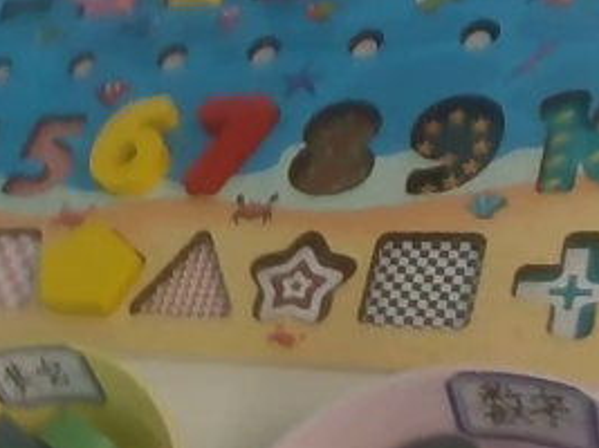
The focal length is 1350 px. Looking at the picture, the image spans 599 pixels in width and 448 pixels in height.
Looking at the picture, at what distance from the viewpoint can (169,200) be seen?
0.467 m

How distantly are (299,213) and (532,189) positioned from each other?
0.242 feet

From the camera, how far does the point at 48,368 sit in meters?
0.403

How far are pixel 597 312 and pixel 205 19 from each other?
19.9 centimetres

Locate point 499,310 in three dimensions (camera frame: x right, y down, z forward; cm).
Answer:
(5.7, 2.5, 40.0)

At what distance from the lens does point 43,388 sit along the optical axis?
1.339 feet

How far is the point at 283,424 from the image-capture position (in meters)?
0.405

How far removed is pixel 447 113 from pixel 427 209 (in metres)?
0.037

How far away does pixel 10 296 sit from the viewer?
0.470 m

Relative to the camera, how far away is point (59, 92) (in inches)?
20.45

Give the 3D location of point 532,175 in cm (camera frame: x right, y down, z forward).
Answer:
(7.0, -1.4, 42.3)

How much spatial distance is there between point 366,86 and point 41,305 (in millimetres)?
134

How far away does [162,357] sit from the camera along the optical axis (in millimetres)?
432

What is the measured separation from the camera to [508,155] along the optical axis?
1.412ft

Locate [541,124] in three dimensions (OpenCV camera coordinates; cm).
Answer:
(7.4, -3.0, 43.3)

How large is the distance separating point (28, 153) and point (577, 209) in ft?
0.681

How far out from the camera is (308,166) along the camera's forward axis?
455mm

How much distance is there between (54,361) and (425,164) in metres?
0.133
